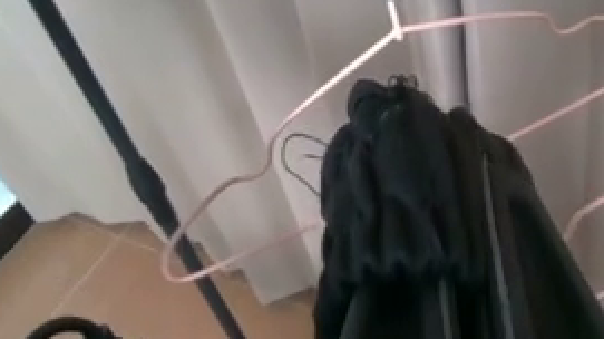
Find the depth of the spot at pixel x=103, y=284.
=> 1.89 m
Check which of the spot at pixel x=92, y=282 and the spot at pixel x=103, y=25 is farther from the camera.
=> The spot at pixel x=92, y=282
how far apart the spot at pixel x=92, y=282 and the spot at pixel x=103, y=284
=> 0.03 m
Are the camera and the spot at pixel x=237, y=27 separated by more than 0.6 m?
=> Yes
